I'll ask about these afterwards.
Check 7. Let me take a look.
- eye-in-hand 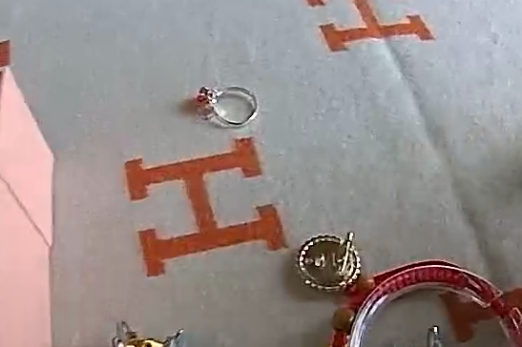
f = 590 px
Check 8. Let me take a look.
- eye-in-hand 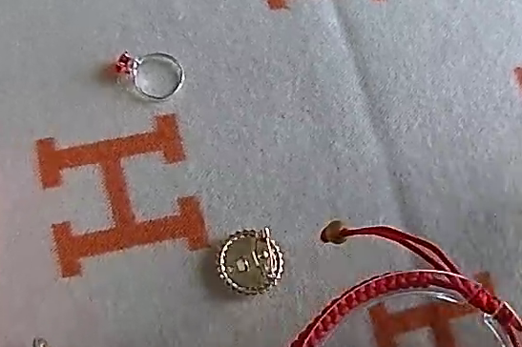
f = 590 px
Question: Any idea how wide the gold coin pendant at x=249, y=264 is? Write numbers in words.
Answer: twenty millimetres

